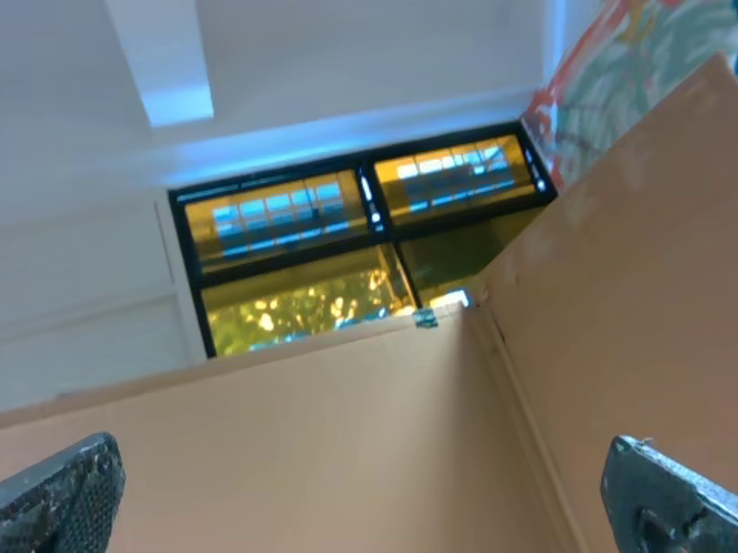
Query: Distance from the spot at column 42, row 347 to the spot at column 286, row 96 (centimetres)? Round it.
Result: 183
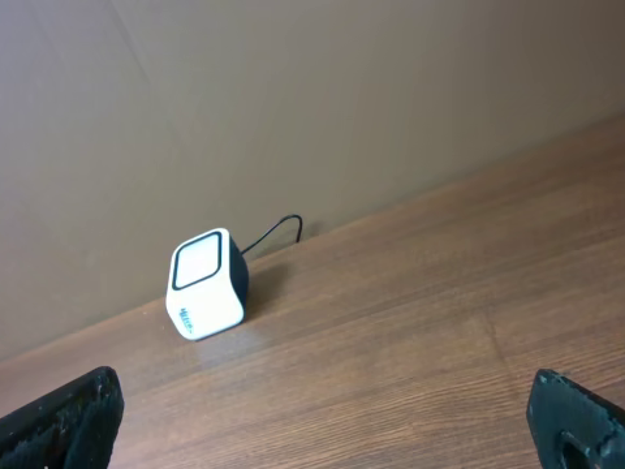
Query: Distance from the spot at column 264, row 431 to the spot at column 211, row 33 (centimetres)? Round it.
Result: 48
